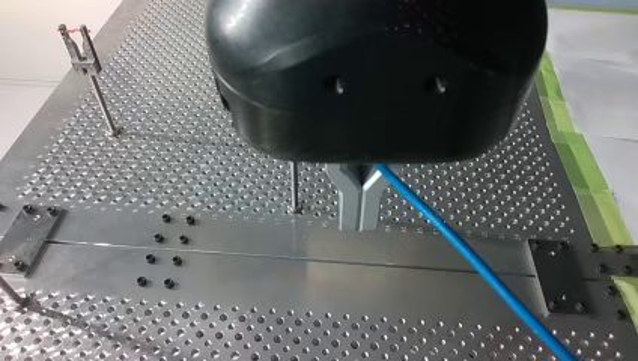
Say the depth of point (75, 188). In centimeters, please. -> I'd say 60.4 centimeters.
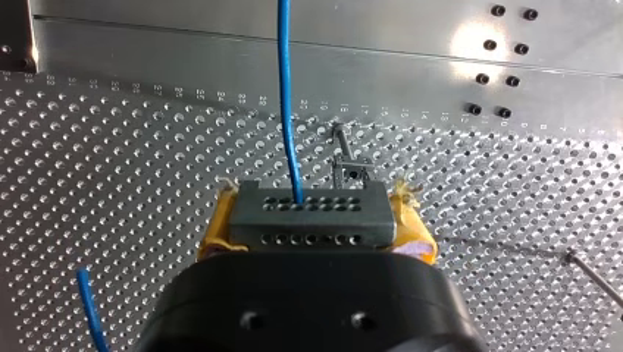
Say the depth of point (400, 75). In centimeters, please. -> I'd say 44.1 centimeters.
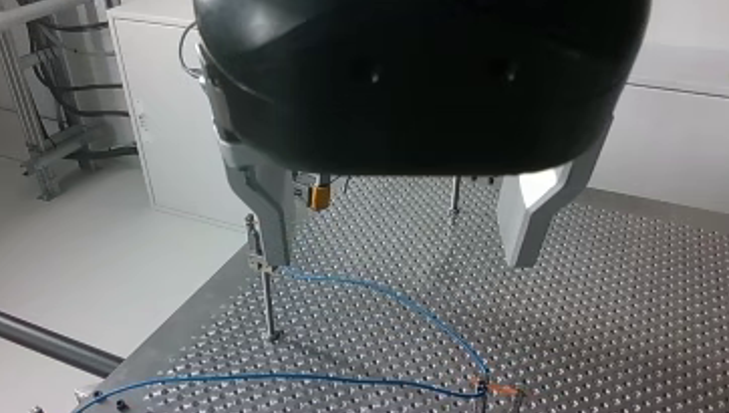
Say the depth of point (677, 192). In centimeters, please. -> I'd say 141.8 centimeters.
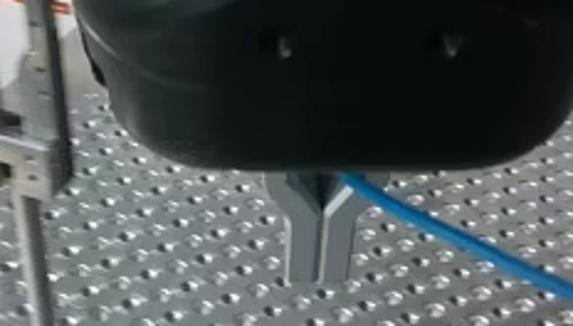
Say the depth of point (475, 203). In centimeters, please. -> I'd say 42.1 centimeters.
